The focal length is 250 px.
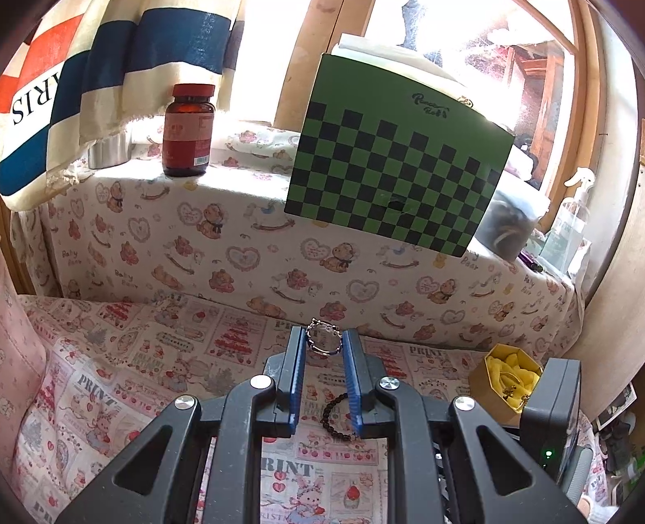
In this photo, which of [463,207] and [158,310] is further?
[158,310]

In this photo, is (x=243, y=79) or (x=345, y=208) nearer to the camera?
(x=345, y=208)

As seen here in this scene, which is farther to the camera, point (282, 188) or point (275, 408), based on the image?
point (282, 188)

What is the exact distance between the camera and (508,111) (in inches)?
22.44

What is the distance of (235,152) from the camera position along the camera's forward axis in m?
0.289

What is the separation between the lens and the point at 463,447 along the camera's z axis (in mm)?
45

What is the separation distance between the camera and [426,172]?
176 millimetres

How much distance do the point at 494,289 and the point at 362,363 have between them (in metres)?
0.274

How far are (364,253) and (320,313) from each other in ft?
0.305

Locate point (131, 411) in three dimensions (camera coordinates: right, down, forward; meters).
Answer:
(-0.162, 0.124, 0.136)

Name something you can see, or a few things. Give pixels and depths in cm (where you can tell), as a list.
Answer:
- small silver ring [323,336]
- printed cloth [119,365]: 17.0 cm

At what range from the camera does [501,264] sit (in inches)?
9.91

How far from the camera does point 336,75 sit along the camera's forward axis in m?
0.139

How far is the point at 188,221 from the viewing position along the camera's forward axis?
226 mm

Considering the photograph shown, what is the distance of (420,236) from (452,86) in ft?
0.483

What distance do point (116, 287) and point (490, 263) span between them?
49.6cm

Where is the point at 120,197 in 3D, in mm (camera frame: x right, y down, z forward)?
(-226, -75, 206)

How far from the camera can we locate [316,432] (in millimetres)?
177
